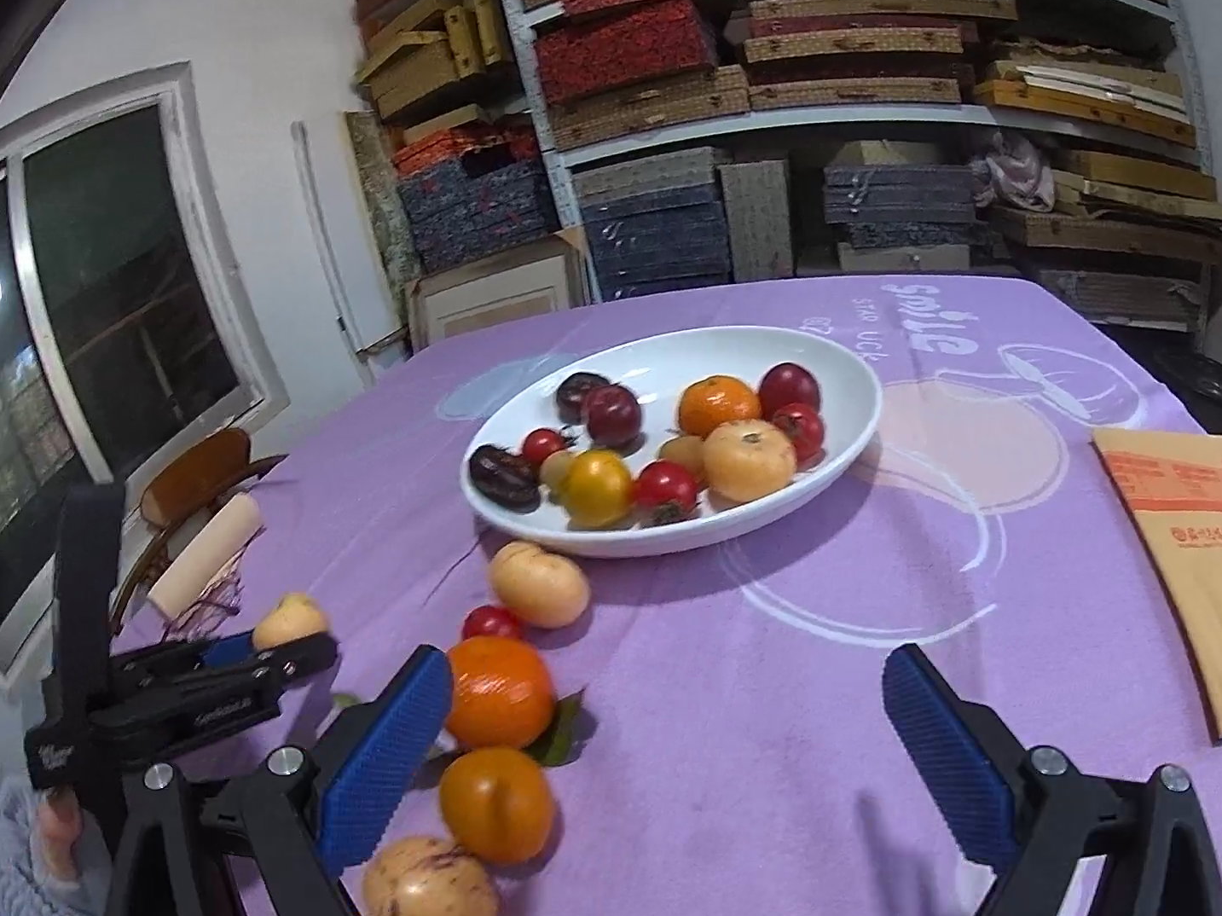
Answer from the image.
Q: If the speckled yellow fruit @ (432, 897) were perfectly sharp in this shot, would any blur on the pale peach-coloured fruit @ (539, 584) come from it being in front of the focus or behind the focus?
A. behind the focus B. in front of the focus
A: A
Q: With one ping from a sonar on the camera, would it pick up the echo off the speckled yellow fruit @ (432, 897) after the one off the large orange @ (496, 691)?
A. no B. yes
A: A
